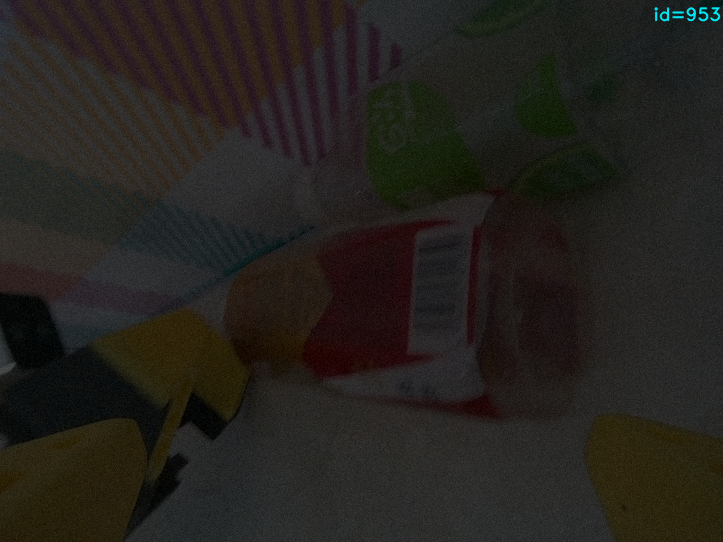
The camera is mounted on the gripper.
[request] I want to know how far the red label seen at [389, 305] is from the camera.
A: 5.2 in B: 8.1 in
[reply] A
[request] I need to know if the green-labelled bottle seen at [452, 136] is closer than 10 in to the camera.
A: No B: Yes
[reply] B
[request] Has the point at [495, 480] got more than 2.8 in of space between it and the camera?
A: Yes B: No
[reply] A
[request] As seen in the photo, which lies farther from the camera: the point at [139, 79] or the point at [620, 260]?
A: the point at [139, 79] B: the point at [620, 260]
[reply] A
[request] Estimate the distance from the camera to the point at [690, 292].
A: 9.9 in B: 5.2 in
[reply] B
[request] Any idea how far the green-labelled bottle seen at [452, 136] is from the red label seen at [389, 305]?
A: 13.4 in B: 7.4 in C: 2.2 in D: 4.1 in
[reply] C
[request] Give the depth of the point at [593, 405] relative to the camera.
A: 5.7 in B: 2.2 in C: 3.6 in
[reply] A
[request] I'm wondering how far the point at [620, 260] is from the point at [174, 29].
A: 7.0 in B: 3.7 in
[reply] A
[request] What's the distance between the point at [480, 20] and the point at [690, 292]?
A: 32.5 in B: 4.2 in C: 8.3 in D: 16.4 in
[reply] B
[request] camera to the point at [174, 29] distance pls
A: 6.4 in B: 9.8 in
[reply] A
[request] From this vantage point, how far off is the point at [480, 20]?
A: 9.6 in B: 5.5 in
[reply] B
